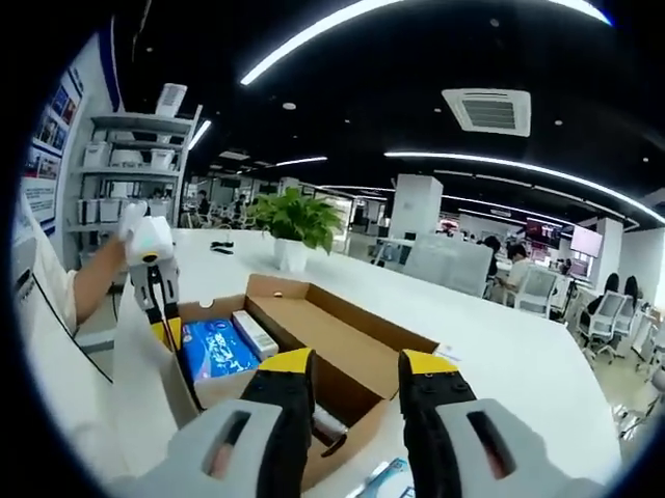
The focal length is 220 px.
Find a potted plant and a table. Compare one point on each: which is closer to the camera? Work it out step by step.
Potted plant: at (296, 223), depth: about 79.3 cm
Table: at (499, 342), depth: about 46.8 cm
Depths: 46.8 < 79.3
Answer: table
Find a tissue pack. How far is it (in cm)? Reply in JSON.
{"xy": [216, 350], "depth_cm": 22.7}
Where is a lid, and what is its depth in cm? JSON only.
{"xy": [348, 337], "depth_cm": 32.9}
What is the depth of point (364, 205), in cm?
555.9
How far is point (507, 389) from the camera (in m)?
0.28
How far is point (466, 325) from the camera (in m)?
0.58
